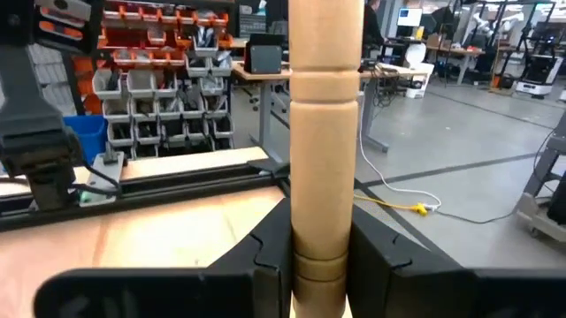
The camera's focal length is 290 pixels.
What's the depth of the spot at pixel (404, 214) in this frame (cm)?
196.9
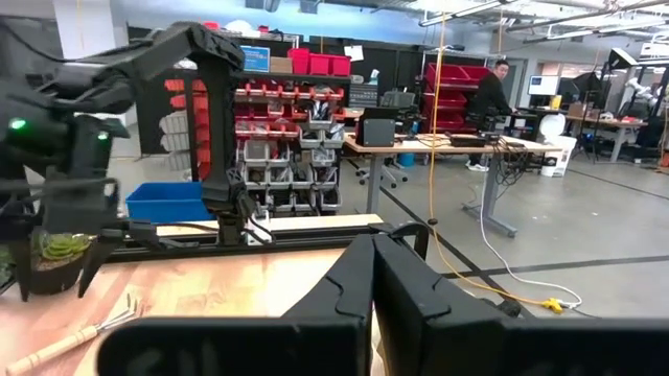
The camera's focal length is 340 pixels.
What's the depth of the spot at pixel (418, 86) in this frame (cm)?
504.1
